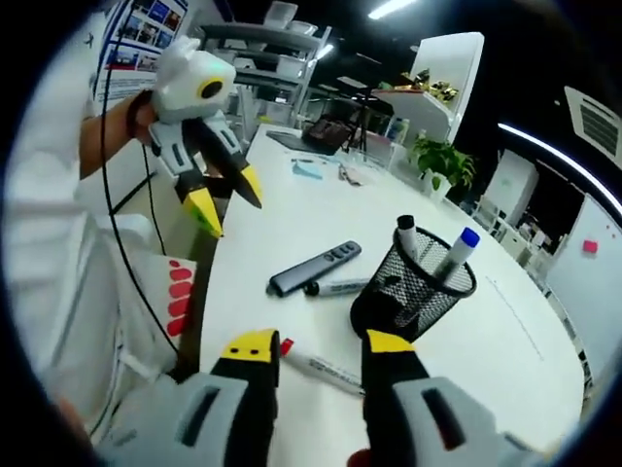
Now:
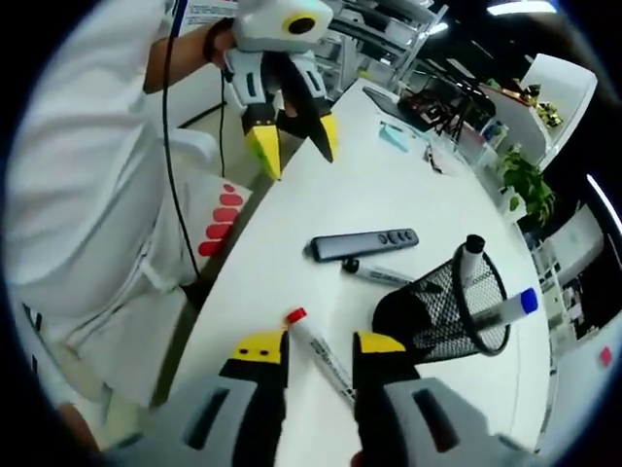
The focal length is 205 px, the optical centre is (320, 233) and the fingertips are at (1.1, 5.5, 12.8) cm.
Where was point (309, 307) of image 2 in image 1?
[292, 335]
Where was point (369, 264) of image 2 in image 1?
[327, 281]
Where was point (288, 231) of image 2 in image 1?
[246, 279]
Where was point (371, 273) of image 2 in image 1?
[332, 288]
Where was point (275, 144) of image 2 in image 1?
[211, 204]
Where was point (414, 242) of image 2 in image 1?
[357, 251]
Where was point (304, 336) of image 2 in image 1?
[300, 359]
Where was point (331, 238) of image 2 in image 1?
[286, 273]
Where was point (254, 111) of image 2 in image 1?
[185, 179]
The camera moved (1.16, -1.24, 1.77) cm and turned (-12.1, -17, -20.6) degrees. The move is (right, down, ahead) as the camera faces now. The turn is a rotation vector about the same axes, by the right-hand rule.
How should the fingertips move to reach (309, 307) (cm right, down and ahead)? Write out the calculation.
Match in image 1: (292, 335)
Lens distortion: too large to triangulate
Depth ≈ 16.0 cm
Right of the camera ≈ -0.9 cm
Down from the camera ≈ 6.0 cm
From the fingertips = (right, down, depth) - fingertips = (-0.9, 6.0, 16.0) - (1.1, 5.5, 12.8) = (-2.0, 0.5, 3.2) cm
Between the fingers? no
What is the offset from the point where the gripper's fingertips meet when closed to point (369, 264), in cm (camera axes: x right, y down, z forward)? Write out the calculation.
Match in image 1: (327, 281)
Lens distortion: small
Corrected for the turn = (327, 281) rotated by (12.1, 17, 20.6) degrees = (378, 249)
Disparity in y = 249 - 264 = -15 px
Pixels from centre = 249 - 233 = 16 px
Depth = (focal length * move down - pixels from centre * move ahead) / disparity = (205 * (-1.24) - 16 * 1.77) / (-15) = (-254.2 - 28.32) / (-15) = -282.52 / (-15) = 18.8 cm
Right of the camera ≈ 4.7 cm
Down from the camera ≈ 2.9 cm
From the fingertips = (right, down, depth) - fingertips = (4.7, 2.9, 18.8) - (1.1, 5.5, 12.8) = (3.6, -2.6, 6.0) cm
Between the fingers? no
